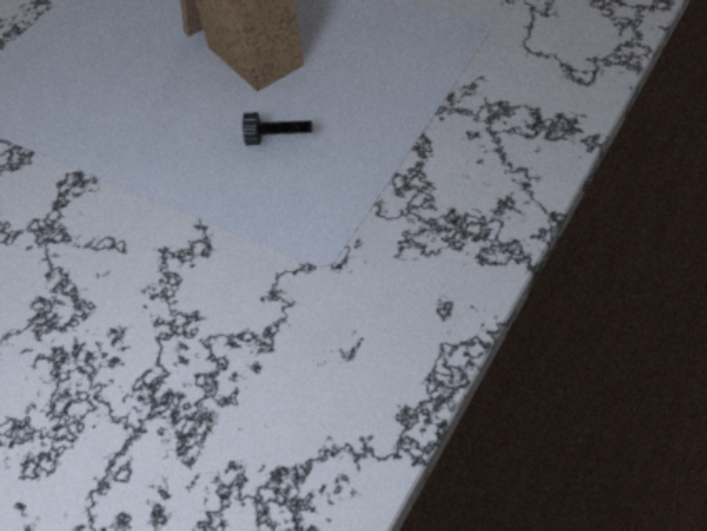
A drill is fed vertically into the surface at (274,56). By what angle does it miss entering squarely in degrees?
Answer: 90 deg
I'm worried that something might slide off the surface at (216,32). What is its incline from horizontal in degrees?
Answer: 90 deg
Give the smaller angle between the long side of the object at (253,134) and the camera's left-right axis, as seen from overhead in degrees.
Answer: 1 deg
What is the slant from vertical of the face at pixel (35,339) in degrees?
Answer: 90 deg
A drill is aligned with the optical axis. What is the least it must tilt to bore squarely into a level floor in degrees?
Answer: 37 deg
